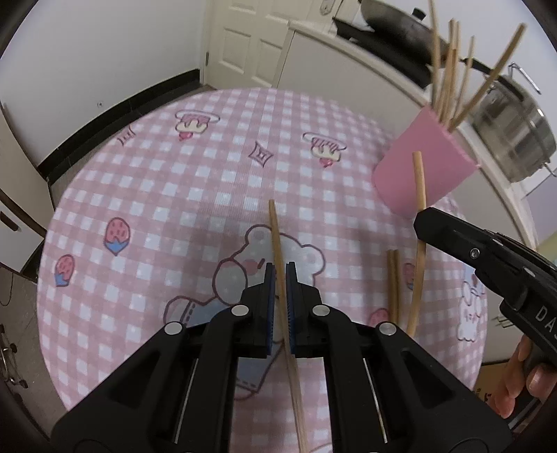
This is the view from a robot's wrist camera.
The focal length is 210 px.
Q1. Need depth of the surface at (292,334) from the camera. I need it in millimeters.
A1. 72

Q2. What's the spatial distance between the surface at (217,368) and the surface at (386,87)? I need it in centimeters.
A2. 47.9

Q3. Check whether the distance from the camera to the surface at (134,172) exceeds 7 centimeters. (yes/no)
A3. yes

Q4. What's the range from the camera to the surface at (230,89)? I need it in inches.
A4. 9.9

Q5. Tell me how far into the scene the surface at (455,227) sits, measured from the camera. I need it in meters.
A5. 0.080

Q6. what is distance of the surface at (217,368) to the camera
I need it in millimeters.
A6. 49

